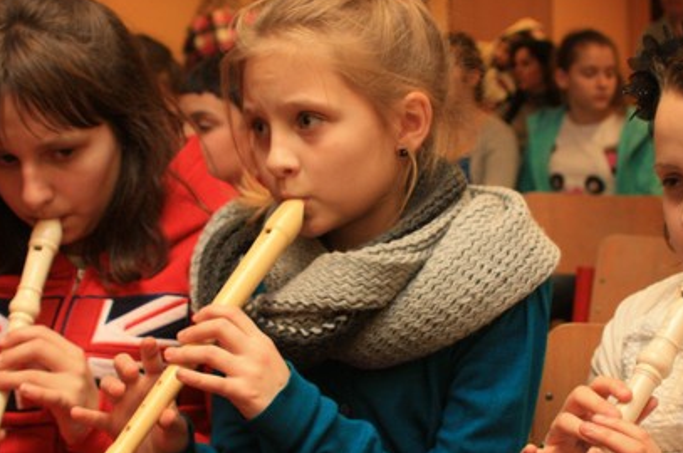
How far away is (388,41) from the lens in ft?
4.35

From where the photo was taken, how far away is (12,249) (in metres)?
1.58

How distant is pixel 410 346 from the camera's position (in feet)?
4.09

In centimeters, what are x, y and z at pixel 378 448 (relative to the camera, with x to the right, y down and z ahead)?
(4, 22, 117)

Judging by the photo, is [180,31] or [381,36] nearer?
[381,36]

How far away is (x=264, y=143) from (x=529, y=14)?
23.1ft

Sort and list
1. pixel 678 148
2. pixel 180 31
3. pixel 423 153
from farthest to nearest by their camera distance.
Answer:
pixel 180 31 → pixel 423 153 → pixel 678 148

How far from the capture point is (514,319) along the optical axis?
1287 millimetres

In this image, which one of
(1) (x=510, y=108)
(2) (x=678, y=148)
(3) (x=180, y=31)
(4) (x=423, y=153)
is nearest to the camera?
(2) (x=678, y=148)

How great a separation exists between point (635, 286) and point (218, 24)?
181 centimetres

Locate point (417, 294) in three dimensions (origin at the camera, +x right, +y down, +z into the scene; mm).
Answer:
(80, 72, 1239)

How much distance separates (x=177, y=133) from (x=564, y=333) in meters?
0.60

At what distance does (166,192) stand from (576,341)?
0.58 metres

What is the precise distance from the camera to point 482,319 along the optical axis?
1243 millimetres

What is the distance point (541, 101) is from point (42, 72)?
3.51 metres

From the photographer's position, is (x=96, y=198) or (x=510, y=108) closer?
(x=96, y=198)

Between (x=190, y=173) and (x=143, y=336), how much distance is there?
0.87 ft

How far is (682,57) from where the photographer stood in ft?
4.00

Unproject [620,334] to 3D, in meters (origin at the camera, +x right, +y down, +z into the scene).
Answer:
(0.32, 0.12, 1.33)

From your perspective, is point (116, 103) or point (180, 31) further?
point (180, 31)

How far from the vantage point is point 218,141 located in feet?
8.28

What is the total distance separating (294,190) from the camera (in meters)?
1.29

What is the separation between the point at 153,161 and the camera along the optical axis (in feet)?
5.16
